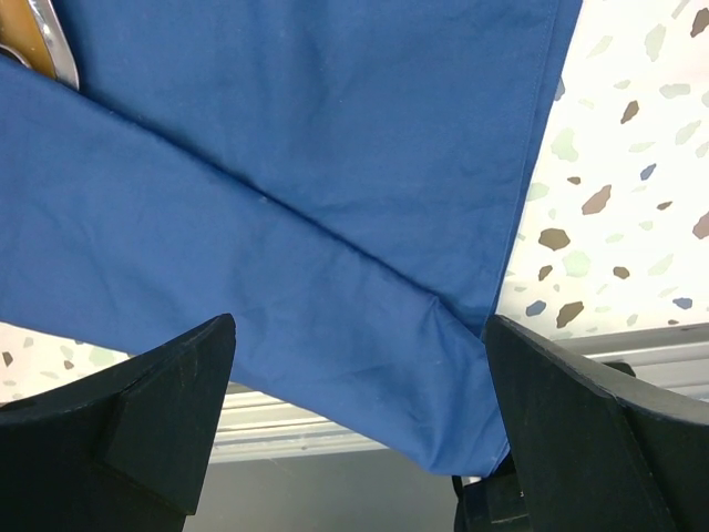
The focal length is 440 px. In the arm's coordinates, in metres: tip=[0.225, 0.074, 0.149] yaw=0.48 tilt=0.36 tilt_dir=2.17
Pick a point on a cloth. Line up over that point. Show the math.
Cloth: pixel (308, 171)
Where the gripper would land: (371, 192)
Error right in the picture ≈ -0.037 m
Error up in the picture ≈ 0.013 m
Picture right, in the arm's axes = (cos(yaw), sin(yaw)) = (cos(0.48), sin(0.48)) = (0.887, 0.462)
Picture up, in the arm's axes = (-sin(yaw), cos(yaw)) = (-0.462, 0.887)
Move = error right × picture right + error up × picture up = -0.037 × (0.887, 0.462) + 0.013 × (-0.462, 0.887) = (-0.039, -0.006) m
Goal = tip + move = (0.225, 0.074) + (-0.039, -0.006) = (0.186, 0.068) m
Length of the move = √((-0.039)² + (-0.006)²) = 0.039 m
Lined up to begin with (within 0.02 m)? 0.039 ≥ 0.02, so no
